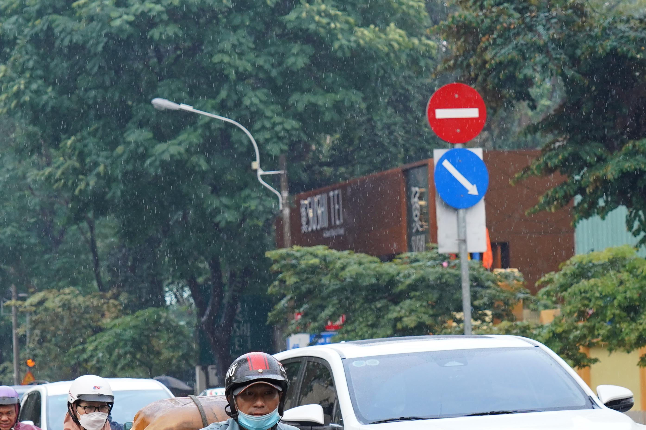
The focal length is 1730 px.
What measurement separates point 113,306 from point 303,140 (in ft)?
37.6

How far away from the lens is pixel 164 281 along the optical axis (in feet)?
165

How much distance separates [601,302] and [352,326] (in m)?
8.11

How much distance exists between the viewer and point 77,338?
170 ft

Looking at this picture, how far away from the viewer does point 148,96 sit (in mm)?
42414

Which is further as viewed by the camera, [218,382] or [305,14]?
[218,382]

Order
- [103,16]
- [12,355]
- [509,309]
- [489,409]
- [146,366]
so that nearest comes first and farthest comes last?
[489,409]
[509,309]
[103,16]
[146,366]
[12,355]

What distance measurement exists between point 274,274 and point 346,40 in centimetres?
717

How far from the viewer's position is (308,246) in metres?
38.3

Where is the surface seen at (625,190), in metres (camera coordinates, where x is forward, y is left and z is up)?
(30.45, -5.32, 0.43)

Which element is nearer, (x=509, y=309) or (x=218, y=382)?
(x=509, y=309)

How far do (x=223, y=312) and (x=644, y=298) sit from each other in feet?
103

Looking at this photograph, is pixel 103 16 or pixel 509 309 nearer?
pixel 509 309

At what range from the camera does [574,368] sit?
25.1m

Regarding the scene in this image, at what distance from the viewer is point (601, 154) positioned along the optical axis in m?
31.1

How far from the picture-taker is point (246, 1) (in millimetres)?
42272

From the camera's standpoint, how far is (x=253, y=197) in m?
42.2

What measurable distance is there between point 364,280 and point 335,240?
1559 cm

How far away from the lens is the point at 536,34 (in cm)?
3094

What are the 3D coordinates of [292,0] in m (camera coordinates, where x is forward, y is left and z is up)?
(42.83, 0.77, 5.30)

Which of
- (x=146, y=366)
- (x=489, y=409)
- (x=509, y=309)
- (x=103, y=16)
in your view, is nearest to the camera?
(x=489, y=409)

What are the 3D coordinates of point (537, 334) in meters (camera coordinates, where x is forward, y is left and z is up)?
(23.33, -2.90, -1.61)

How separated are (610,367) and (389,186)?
1093 cm
